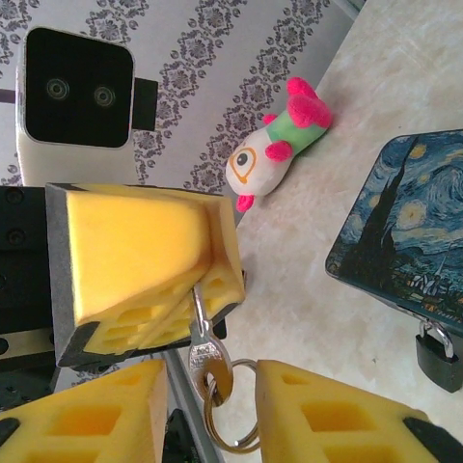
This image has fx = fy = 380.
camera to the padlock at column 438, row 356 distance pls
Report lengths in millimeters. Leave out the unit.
249
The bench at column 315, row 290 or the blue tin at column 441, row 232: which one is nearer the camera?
blue tin
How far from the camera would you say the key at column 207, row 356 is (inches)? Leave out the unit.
3.9
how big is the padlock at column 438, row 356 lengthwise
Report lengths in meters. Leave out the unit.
0.048
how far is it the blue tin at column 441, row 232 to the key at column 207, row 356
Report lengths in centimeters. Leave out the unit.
20.3
